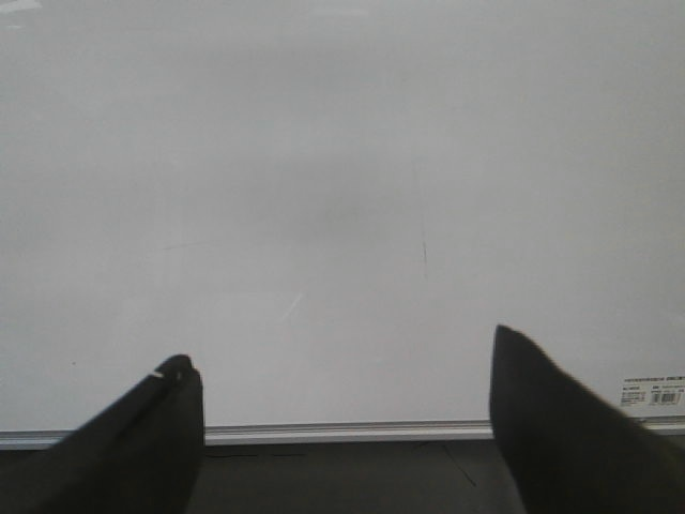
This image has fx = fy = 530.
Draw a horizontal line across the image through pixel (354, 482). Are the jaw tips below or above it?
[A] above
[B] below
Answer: [A] above
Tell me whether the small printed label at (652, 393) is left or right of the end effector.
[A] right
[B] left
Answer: [A] right
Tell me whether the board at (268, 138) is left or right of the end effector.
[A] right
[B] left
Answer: [B] left
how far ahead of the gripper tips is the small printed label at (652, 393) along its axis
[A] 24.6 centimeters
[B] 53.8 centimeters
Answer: [A] 24.6 centimeters
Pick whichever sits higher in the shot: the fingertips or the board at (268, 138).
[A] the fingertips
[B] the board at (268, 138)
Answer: [B] the board at (268, 138)
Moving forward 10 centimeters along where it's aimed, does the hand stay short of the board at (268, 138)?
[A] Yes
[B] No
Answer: [A] Yes
